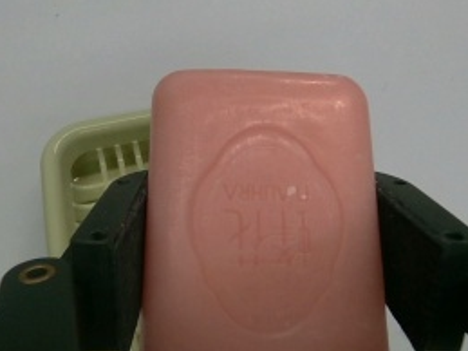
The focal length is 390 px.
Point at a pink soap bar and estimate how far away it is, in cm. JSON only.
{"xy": [264, 303], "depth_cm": 7.3}
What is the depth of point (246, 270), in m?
0.074
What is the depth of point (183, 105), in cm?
8.1
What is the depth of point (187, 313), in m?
0.072
